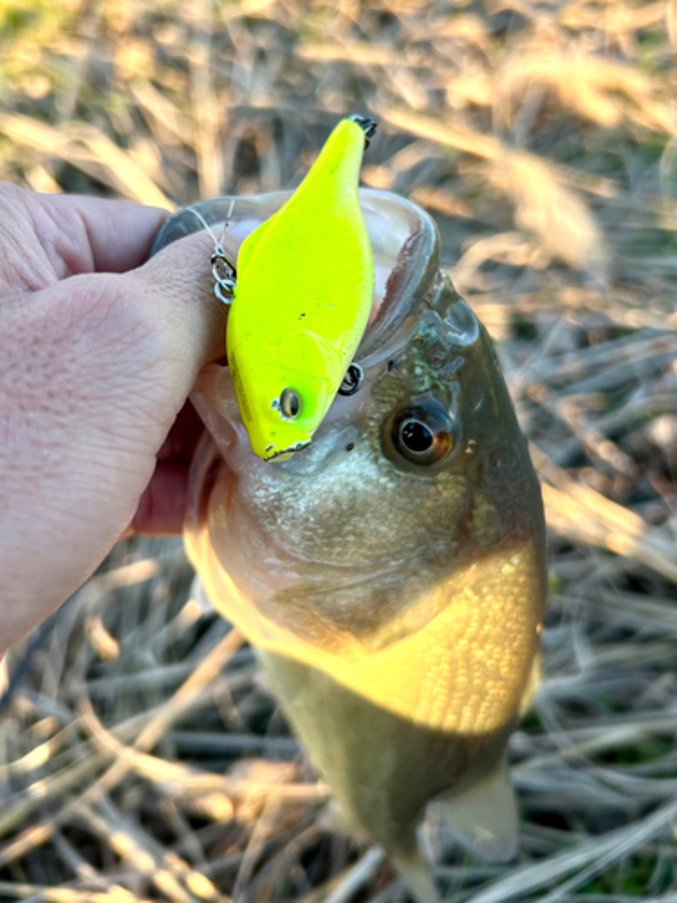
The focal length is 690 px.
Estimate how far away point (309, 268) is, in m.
0.123
